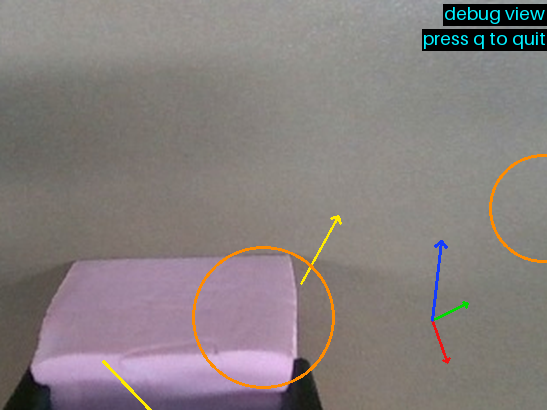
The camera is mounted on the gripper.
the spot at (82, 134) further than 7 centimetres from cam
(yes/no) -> Yes.
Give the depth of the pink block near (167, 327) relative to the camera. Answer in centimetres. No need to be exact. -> Around 15 centimetres.
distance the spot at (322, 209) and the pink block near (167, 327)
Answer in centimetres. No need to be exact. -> Around 6 centimetres.
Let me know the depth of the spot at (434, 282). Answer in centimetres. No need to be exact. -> Around 20 centimetres.
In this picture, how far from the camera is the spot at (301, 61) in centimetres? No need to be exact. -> Around 18 centimetres.
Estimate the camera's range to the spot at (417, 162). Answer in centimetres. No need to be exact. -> Around 19 centimetres.
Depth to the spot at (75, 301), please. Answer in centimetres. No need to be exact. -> Around 16 centimetres.
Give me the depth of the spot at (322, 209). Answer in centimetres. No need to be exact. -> Around 19 centimetres.
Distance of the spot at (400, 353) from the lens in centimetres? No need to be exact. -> Around 21 centimetres.
